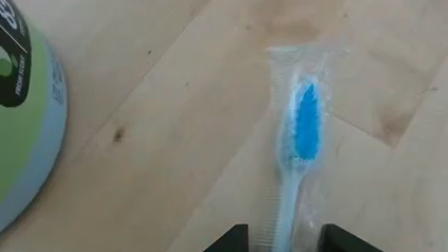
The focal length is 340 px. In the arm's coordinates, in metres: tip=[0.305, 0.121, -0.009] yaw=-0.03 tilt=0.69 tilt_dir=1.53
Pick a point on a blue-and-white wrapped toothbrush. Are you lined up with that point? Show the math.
Blue-and-white wrapped toothbrush: at (293, 150)
Where the gripper would land if it went straight down: (282, 235)
Gap right in the picture ≈ 0.004 m
Gap up in the picture ≈ 0.028 m
Picture right, in the arm's axes = (cos(yaw), sin(yaw)) = (cos(-0.03), sin(-0.03)) = (1.000, -0.030)
Picture up, in the arm's axes = (-sin(yaw), cos(yaw)) = (0.030, 1.000)
Move = gap right × picture right + gap up × picture up = 0.004 × (1.000, -0.030) + 0.028 × (0.030, 1.000) = (0.005, 0.028) m
Target = tip + move = (0.305, 0.121) + (0.005, 0.028) = (0.310, 0.149) m
Length of the move = √(0.005² + 0.028²) = 0.028 m
Lined up (within 0.02 m)? 0.028 ≥ 0.02, so no
